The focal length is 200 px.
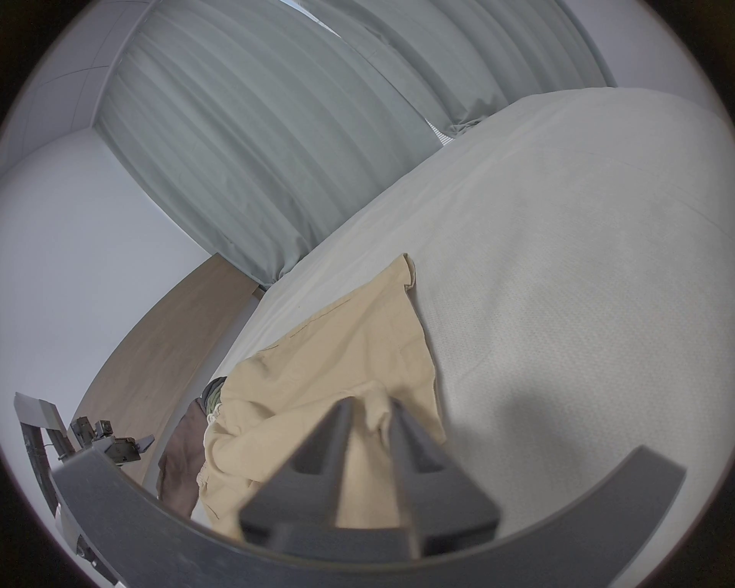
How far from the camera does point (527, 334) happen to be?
9.6 centimetres

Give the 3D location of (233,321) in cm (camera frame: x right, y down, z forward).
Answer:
(-82.0, 16.6, 107.8)

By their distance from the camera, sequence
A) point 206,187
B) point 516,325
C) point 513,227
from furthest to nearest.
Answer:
1. point 206,187
2. point 513,227
3. point 516,325

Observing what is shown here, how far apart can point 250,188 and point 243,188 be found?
0.190 ft

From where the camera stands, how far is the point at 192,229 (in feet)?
3.414

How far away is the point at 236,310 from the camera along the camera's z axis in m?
1.105

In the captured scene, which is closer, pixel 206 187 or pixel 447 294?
pixel 447 294

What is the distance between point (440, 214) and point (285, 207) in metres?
1.012

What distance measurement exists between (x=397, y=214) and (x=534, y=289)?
1.290ft

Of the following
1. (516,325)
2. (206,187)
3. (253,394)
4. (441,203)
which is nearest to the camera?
(516,325)

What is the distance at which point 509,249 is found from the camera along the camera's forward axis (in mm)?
147

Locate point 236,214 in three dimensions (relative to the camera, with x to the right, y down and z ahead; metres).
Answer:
(-0.816, -0.496, 1.052)

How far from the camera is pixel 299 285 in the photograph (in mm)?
682

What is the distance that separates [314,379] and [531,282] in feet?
0.670

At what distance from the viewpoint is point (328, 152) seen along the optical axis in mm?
849

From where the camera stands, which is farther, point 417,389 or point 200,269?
point 200,269

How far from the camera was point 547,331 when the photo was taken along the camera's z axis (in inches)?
3.44

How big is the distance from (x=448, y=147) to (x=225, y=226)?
134.2 centimetres

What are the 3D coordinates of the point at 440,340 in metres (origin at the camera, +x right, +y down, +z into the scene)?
(0.055, 0.034, 0.141)

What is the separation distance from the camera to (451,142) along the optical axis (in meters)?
0.730

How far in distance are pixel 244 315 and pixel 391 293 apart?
1292mm

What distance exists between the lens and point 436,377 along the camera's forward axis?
0.116m
